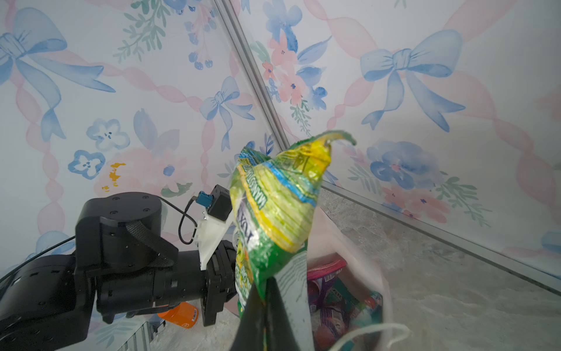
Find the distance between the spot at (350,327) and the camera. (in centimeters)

31.2 centimeters

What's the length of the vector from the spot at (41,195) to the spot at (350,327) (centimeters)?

63.7 centimeters

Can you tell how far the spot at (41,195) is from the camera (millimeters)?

407 millimeters

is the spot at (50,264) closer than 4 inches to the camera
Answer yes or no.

No

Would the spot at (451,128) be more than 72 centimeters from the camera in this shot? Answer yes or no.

No

